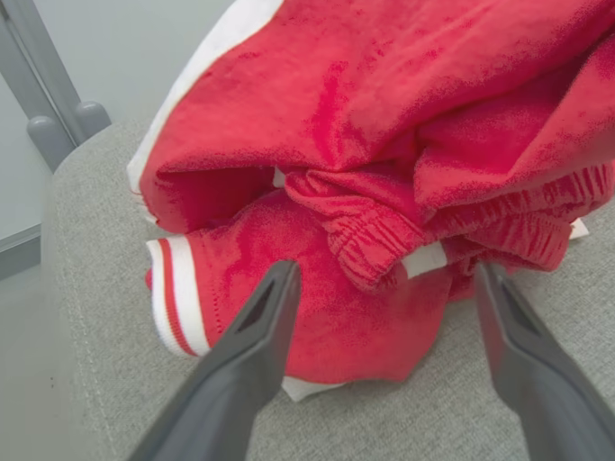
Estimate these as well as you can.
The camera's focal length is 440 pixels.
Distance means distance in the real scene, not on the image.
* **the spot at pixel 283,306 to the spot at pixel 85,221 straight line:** 10 inches
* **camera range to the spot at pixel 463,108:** 5 inches
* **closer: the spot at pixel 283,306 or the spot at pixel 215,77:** the spot at pixel 283,306
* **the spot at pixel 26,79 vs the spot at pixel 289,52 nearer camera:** the spot at pixel 289,52
